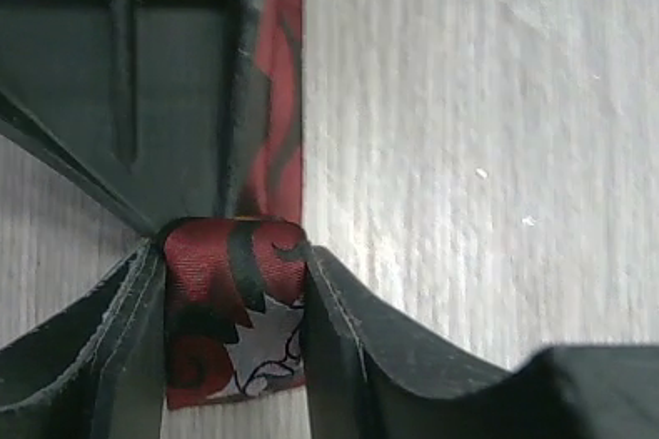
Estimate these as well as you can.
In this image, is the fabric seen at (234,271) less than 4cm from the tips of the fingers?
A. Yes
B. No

A

